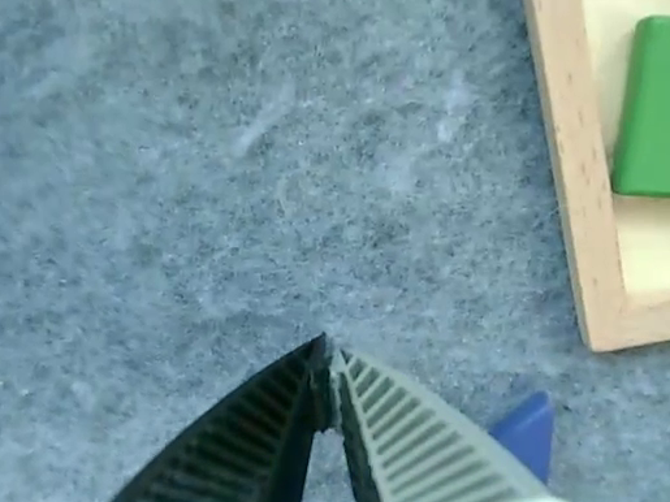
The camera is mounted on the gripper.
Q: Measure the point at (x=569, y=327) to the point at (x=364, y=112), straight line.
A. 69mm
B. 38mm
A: A
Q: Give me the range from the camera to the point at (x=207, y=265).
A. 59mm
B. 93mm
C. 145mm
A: C
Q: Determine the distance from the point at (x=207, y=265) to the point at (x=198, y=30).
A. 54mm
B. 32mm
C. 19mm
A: A
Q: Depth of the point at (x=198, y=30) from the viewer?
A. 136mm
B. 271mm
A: A
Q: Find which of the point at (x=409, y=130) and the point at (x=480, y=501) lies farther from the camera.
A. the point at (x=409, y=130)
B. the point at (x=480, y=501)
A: A
